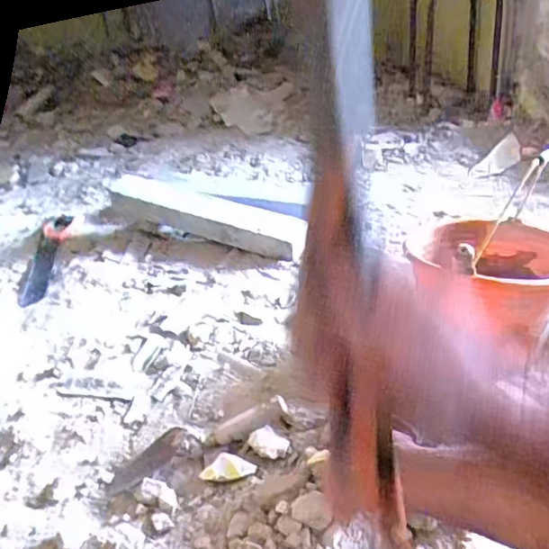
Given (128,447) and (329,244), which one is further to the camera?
(128,447)

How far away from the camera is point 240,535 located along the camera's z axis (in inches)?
30.09

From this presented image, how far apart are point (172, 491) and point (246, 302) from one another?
537 mm

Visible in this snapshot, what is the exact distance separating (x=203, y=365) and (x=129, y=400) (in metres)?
0.154

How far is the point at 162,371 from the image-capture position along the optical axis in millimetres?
1090

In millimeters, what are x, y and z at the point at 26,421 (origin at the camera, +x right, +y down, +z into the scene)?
(-460, 273, 1031)

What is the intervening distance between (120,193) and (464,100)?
1.269 m

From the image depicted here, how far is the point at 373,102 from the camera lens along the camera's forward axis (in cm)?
224.8

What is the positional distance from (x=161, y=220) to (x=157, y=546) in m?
0.976

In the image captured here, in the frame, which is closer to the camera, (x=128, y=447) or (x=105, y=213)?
(x=128, y=447)

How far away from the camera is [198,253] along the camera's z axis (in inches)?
59.86

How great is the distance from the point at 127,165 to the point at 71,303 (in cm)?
98.1

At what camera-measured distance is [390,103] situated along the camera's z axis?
222.7cm

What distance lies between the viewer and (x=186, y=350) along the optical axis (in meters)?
1.140

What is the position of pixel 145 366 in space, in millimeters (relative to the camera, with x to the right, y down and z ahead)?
(-259, 185, 1113)

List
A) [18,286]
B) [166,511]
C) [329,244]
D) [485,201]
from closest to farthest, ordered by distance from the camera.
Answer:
1. [329,244]
2. [166,511]
3. [18,286]
4. [485,201]

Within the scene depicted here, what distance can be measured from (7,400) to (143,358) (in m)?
0.276

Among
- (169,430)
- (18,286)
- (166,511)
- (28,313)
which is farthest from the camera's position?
(18,286)

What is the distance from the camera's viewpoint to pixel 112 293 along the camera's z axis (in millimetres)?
1395

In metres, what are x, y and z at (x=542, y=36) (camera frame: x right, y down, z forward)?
(0.788, -0.701, 1.637)

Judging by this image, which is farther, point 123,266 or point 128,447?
point 123,266

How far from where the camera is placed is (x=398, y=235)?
60.32 inches

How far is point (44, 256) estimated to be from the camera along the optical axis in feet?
5.317
